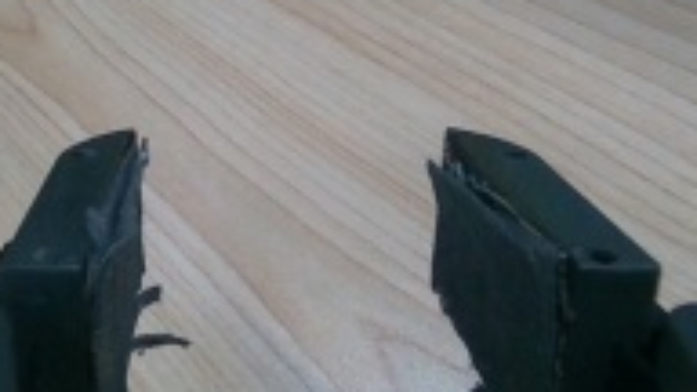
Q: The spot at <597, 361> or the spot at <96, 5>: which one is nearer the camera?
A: the spot at <597, 361>
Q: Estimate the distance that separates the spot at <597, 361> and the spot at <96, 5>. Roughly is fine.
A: 0.20 m
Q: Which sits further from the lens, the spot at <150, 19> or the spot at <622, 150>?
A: the spot at <150, 19>
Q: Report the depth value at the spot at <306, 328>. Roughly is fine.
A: 0.16 m
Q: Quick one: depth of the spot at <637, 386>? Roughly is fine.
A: 0.08 m
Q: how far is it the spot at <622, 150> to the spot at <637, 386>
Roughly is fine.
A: 0.11 m
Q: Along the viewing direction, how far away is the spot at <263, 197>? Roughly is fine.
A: 0.18 m
